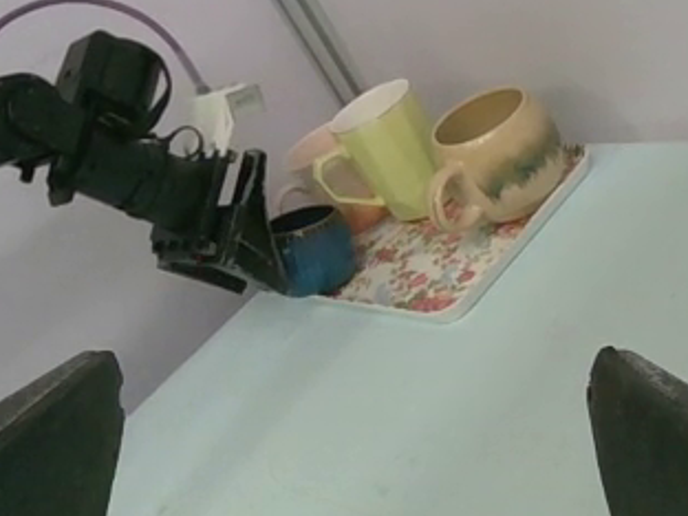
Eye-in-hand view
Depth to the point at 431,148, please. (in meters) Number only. 0.842
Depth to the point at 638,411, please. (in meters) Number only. 0.125
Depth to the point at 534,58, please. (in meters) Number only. 0.816
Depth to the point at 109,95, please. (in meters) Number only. 0.694
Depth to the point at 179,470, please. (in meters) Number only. 0.759
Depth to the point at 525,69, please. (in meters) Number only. 0.831
